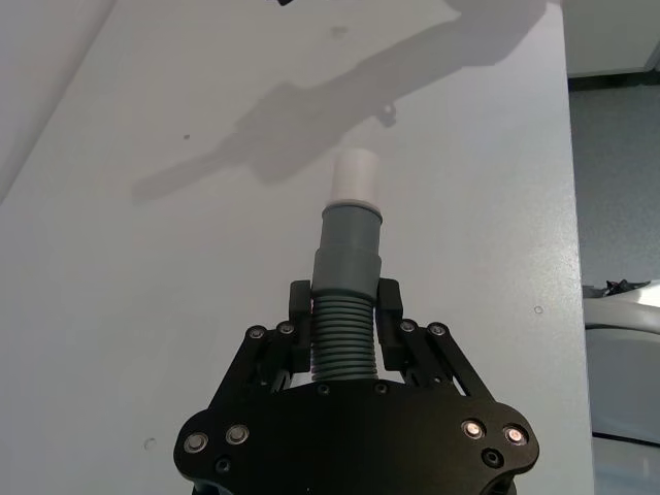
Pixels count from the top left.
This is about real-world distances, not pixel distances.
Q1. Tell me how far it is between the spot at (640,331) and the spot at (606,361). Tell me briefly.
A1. roughly 7.7 cm

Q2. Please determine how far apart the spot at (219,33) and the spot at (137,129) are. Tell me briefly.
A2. Somewhere around 13.4 cm.

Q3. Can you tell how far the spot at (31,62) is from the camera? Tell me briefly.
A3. 38.5 cm from the camera.

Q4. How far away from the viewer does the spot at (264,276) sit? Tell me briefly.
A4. It's 28.6 cm away.

